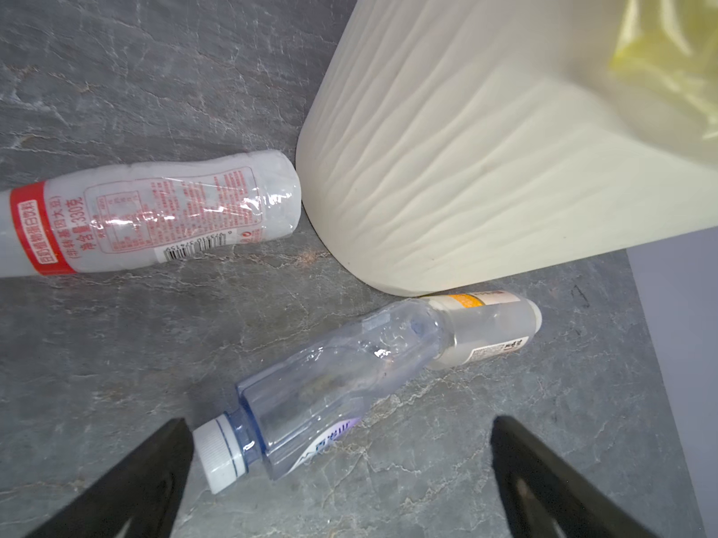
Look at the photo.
In the wrist camera image, does the red label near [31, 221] need to be moved right or left to be at the blue-labelled bottle? right
Would the gripper's fingertips pass the blue-labelled bottle on a forward move of 11 centimeters? yes
Quick question: up or down in the image to get the gripper closer to the red label? up
To bring the red label over to the blue-labelled bottle, does the robot need to move it down or up in the image? down
